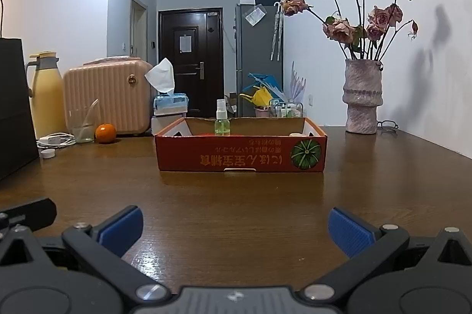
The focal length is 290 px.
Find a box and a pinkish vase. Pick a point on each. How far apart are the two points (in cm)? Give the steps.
Box: pixel (260, 143), depth: about 51.5 cm
Pinkish vase: pixel (362, 88), depth: about 81.0 cm
Gap in the image plane: about 38.3 cm
Depth gap = 81.0 - 51.5 = 29.5 cm
Total distance = sqrt(gap in the image plane^2 + depth gap^2) = sqrt(38.3^2 + 29.5^2) = 48.3 cm
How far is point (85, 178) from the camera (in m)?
0.499
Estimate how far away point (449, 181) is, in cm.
43.7
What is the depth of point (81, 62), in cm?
273.0
